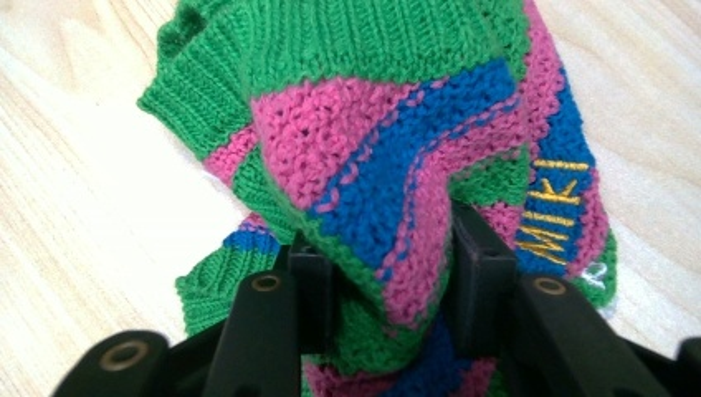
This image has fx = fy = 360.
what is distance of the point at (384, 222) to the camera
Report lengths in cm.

7.1cm

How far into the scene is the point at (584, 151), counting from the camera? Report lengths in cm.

8.5cm

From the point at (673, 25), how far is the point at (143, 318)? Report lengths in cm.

19.7cm

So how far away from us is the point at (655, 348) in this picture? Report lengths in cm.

10.6cm

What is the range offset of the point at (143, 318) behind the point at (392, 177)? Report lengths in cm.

4.9cm

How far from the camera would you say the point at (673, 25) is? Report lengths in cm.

11.2cm

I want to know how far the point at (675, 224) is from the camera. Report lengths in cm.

10.8cm

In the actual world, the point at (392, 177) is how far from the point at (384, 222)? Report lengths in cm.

0.9cm

